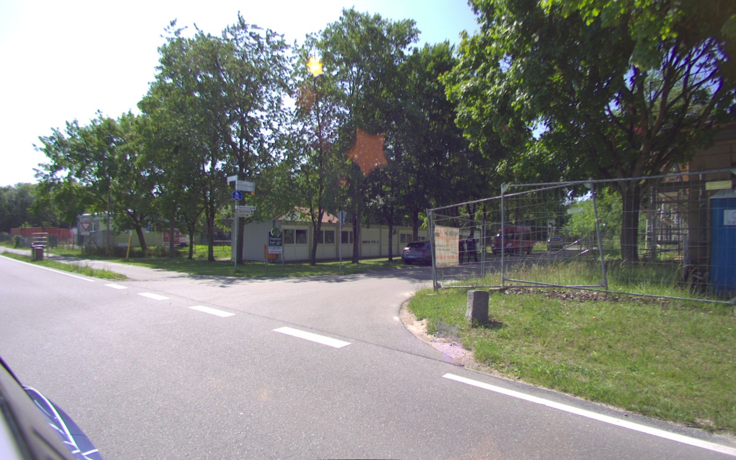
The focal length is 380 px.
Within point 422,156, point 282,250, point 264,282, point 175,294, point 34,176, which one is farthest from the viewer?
point 34,176

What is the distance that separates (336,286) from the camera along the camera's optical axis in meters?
11.6

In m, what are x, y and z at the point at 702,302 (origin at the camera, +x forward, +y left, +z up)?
(5.52, -4.91, -1.04)

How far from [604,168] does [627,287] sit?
6403 millimetres

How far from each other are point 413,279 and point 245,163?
15.0 metres

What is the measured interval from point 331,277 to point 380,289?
431cm

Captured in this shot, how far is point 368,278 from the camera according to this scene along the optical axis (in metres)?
14.4

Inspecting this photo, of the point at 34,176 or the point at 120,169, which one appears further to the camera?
the point at 34,176

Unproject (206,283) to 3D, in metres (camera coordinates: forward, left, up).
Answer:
(13.00, 5.31, -1.79)

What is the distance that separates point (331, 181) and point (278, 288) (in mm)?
9218

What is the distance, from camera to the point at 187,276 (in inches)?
603

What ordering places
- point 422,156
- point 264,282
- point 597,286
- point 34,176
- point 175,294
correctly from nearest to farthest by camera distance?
point 597,286 → point 175,294 → point 264,282 → point 422,156 → point 34,176

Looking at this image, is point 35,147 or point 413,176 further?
point 35,147

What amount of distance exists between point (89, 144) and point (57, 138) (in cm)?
238

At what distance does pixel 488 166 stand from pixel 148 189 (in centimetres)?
2329

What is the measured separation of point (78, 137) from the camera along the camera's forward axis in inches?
1278

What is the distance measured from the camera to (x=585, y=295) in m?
6.47

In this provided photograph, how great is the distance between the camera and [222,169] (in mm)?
26747

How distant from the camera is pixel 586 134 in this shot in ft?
37.7

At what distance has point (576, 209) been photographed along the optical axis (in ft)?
22.0

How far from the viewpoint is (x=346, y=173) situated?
18.2 metres

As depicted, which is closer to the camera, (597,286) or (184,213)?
(597,286)

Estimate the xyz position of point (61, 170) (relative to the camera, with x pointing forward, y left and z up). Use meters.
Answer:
(34.14, 26.87, 5.02)
